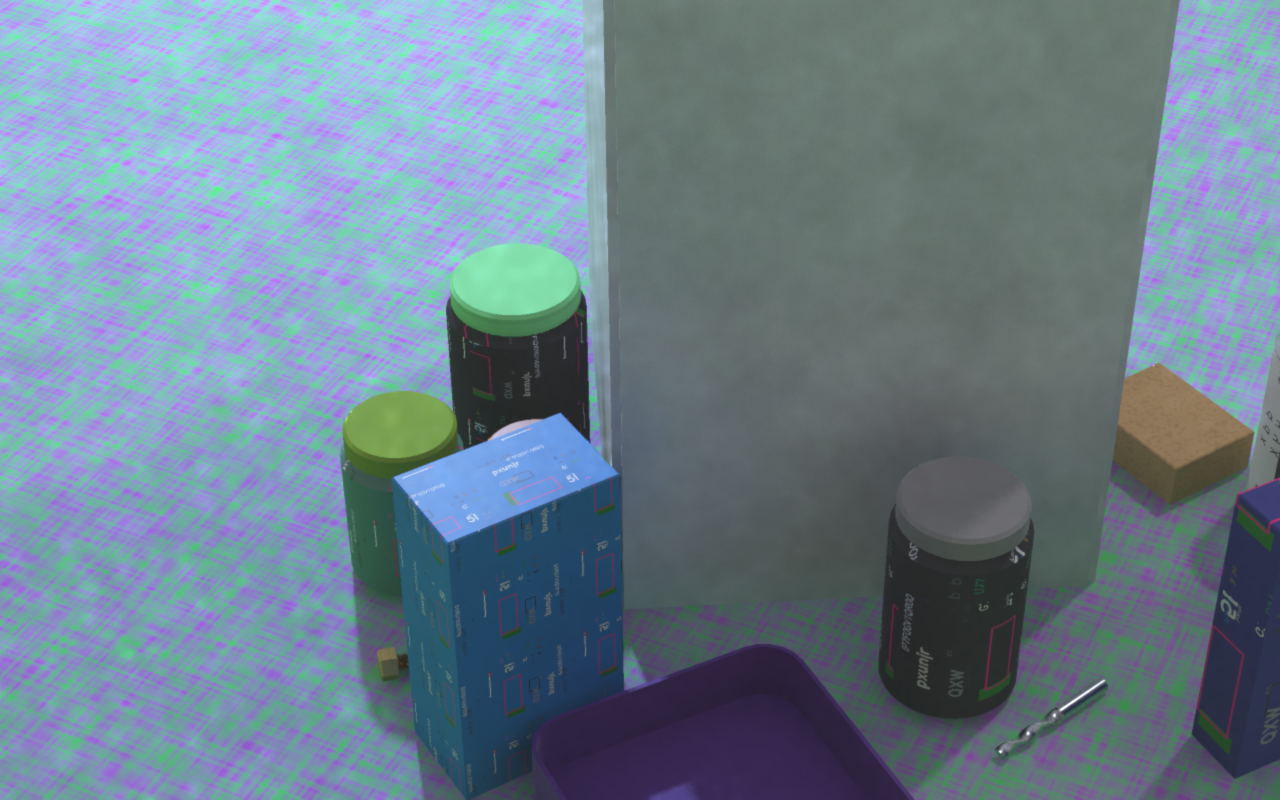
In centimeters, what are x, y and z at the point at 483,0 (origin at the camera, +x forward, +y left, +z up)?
(190.9, 12.3, 31.3)

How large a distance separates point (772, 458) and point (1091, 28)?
29.3 centimetres

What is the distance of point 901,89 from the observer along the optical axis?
3.822 ft

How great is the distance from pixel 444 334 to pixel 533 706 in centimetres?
38.9

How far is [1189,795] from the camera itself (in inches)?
49.25

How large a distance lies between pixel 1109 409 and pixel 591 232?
1.132ft

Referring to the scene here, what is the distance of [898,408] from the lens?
1.287 m

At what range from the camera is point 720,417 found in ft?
4.208

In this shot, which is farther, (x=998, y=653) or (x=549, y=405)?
(x=549, y=405)

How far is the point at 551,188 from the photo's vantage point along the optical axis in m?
1.699

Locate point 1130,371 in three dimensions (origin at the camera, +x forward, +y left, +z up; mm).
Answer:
(1530, -308, 18)

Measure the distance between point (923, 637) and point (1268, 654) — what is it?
173 mm

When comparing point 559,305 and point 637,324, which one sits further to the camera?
point 559,305

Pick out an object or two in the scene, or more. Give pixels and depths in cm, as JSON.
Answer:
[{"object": "jar", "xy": [955, 587], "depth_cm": 122.9}]

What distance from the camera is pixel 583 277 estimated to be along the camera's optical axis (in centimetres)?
161.4

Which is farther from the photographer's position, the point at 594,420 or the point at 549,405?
the point at 594,420

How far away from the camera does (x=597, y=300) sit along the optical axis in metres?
1.416

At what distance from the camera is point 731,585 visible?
4.454ft
